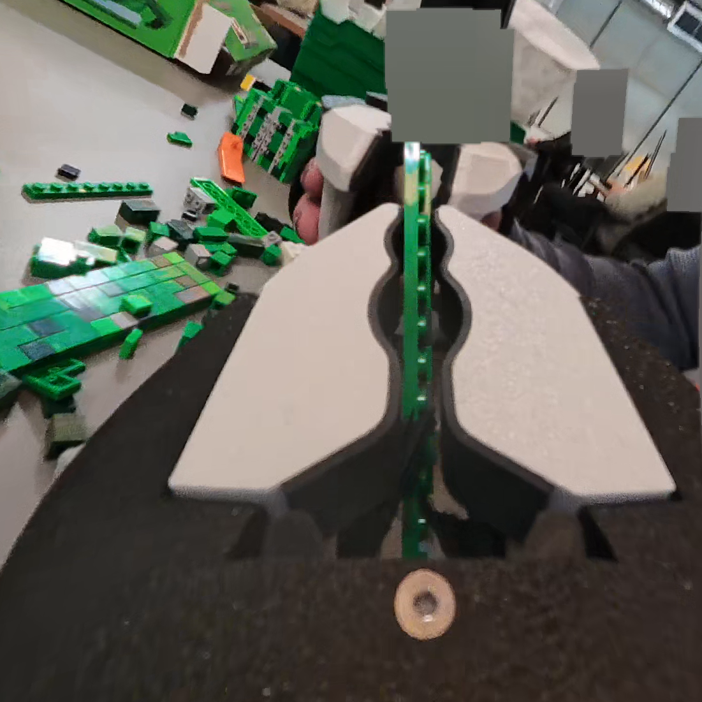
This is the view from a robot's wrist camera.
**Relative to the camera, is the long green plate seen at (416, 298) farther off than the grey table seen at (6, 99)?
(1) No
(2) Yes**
(1)

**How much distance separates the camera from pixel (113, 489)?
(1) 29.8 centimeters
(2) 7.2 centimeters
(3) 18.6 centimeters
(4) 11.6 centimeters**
(2)

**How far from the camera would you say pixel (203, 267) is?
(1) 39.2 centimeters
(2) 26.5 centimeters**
(2)

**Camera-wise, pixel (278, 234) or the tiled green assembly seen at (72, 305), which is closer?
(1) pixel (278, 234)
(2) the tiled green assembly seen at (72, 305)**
(2)

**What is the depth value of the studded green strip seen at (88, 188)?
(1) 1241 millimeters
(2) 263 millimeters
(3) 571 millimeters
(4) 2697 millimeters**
(2)

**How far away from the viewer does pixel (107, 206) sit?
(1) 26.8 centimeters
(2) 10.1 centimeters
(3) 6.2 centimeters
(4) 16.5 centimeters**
(1)

